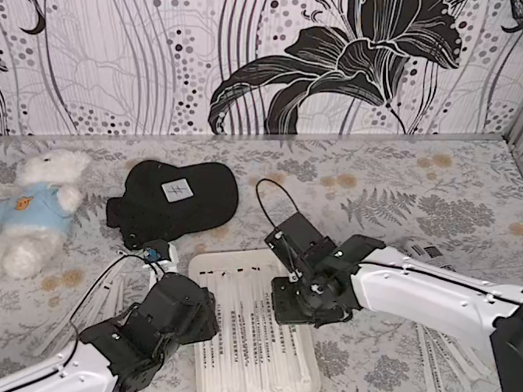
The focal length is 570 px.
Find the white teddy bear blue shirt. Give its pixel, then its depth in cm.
(33, 218), 101.8 cm
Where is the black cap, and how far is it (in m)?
(159, 201), 1.087 m
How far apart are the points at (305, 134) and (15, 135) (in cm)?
64.8
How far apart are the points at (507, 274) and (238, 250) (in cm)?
48.5
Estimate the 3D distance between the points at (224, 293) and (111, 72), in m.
0.503
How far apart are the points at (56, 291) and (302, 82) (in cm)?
63.9
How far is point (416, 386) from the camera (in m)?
0.892
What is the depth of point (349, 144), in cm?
123.8
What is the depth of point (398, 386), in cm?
89.3
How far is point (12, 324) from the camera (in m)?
0.968
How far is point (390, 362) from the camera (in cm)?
91.6
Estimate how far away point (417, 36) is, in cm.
109.7
